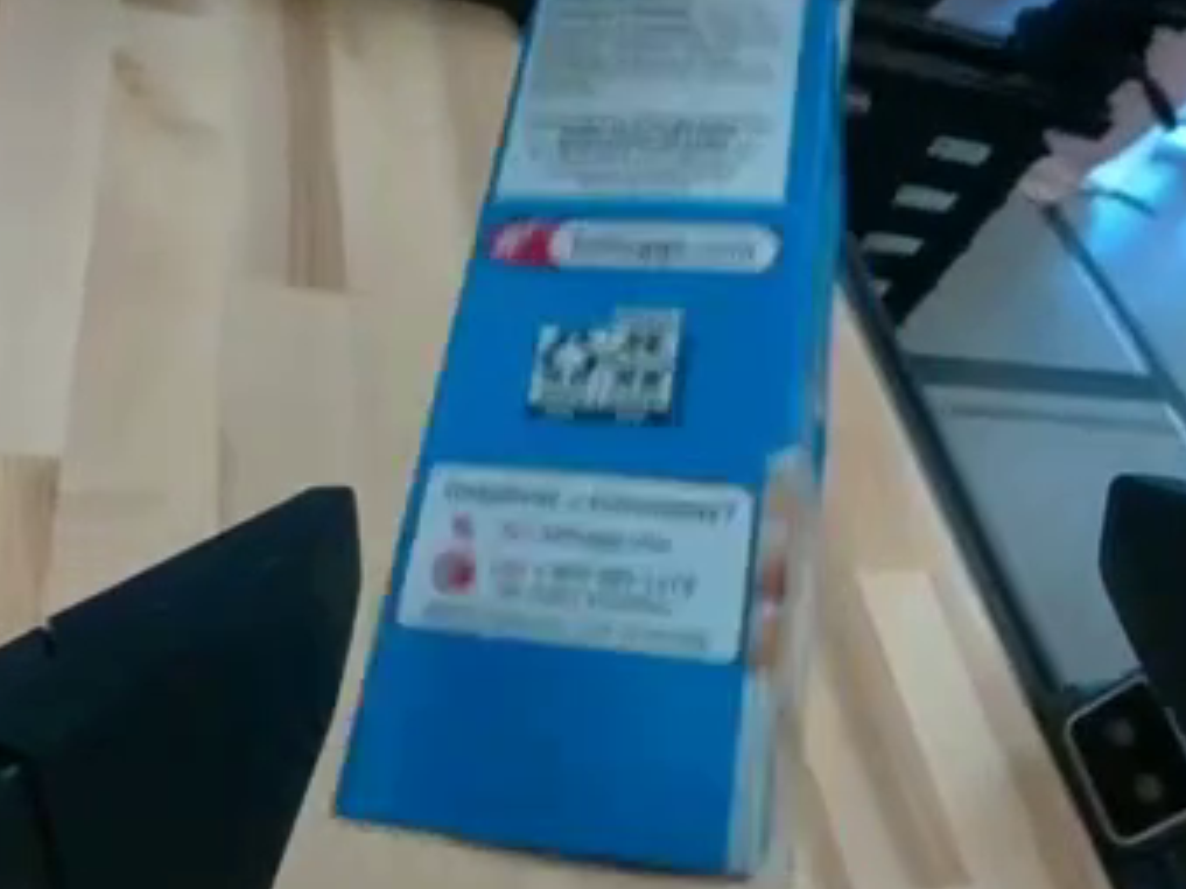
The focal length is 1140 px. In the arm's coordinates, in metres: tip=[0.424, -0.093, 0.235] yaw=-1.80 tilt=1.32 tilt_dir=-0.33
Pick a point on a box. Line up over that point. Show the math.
Box: pixel (572, 726)
Going straight down, the gripper lands at: (695, 597)
Error right in the image ≈ -0.008 m
Error up in the image ≈ -0.009 m
Image right, in the arm's axes = (cos(yaw), sin(yaw)) = (cos(-1.80), sin(-1.80)) = (-0.227, -0.974)
Image up, in the arm's axes = (-sin(yaw), cos(yaw)) = (0.974, -0.227)
Move = error right × image right + error up × image up = -0.008 × (-0.227, -0.974) + (-0.009) × (0.974, -0.227) = (-0.007, 0.010) m
New position = tip + move = (0.424, -0.093) + (-0.007, 0.010) = (0.417, -0.083) m
Distance to move = √((-0.007)² + 0.010²) = 0.012 m
Already lined up (within 0.02 m)? 0.012 < 0.02, so yes
